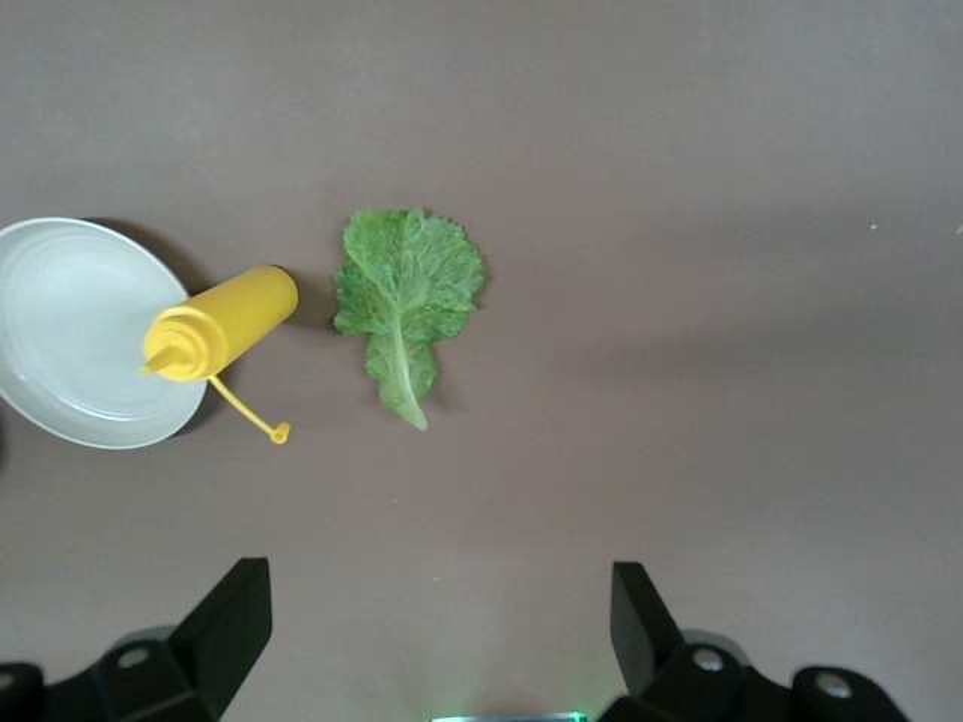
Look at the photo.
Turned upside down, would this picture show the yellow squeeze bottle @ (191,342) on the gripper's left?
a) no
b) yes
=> a
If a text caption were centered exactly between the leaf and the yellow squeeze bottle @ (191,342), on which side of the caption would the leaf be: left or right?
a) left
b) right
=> b
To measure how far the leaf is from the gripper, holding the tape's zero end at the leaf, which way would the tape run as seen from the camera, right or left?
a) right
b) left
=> a
